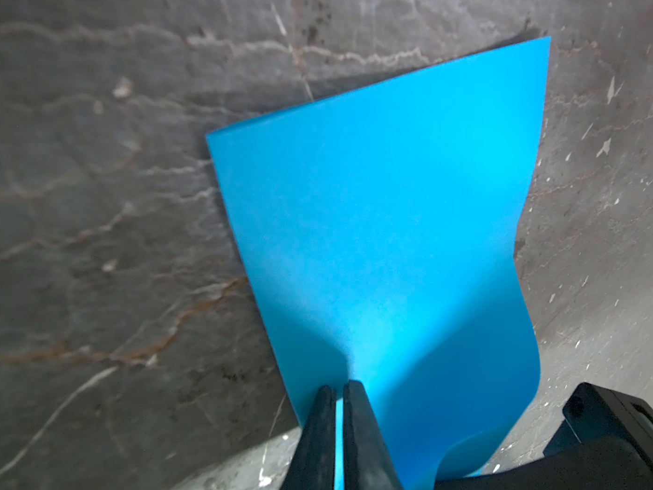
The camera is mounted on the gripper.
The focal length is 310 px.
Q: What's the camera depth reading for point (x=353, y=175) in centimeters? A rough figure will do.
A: about 7 cm
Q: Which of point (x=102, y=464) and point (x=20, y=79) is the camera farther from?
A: point (x=102, y=464)
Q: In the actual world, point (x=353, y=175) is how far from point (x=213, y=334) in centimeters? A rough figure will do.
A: about 5 cm
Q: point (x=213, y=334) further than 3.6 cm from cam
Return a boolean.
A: true
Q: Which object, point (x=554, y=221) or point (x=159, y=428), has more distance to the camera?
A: point (x=554, y=221)
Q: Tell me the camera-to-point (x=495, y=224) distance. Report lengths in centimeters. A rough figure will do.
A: about 10 cm
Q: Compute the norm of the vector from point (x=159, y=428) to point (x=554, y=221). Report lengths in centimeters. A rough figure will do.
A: about 16 cm
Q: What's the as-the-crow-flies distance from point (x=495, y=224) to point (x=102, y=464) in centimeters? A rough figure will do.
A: about 12 cm
